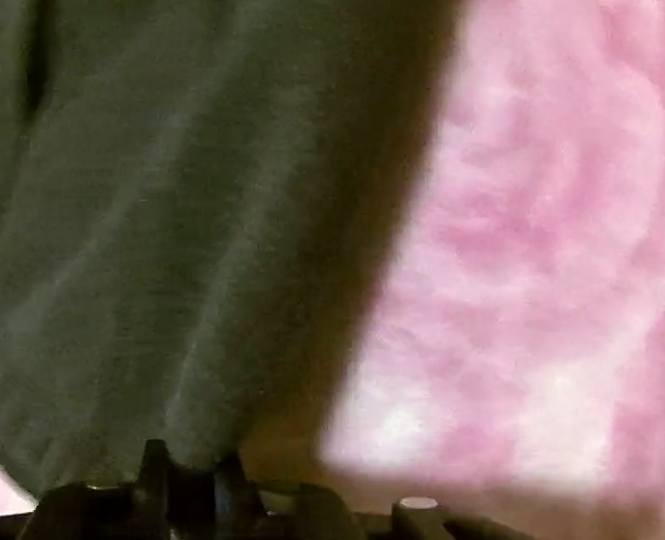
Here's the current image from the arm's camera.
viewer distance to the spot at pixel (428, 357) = 14.4cm.
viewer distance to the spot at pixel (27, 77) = 19.6cm.
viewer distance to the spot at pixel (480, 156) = 14.0cm.
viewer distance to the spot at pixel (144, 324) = 16.1cm.
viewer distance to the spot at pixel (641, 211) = 12.9cm.
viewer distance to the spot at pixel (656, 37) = 12.9cm.
